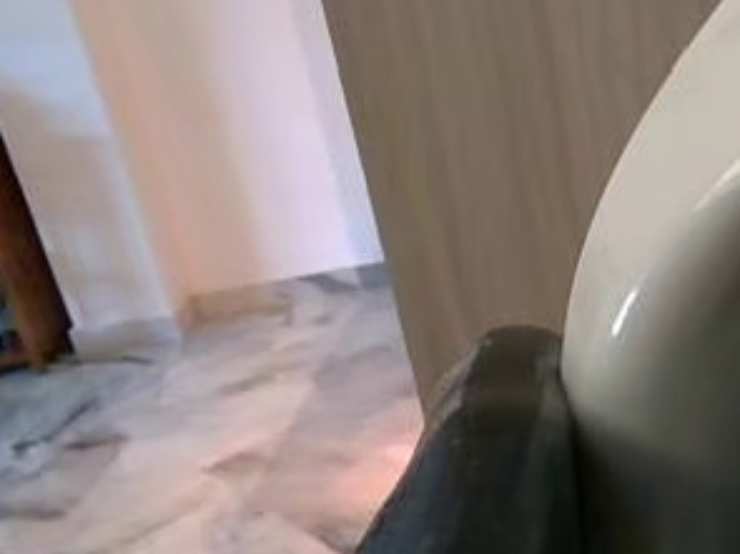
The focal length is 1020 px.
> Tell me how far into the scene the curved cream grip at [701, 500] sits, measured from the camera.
72mm.
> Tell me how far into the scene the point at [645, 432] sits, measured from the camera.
70mm.
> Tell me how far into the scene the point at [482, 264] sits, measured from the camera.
956mm.
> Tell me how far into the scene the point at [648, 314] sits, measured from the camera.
68mm.
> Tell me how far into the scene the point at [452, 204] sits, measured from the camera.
939mm.
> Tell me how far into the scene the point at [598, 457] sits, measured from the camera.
74mm.
